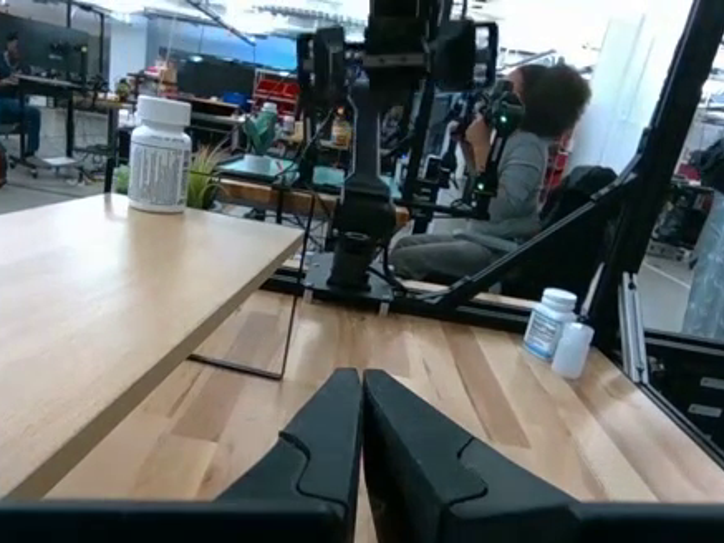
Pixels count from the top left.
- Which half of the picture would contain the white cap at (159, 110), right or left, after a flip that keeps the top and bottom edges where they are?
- Right.
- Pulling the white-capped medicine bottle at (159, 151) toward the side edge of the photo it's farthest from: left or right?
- Right.
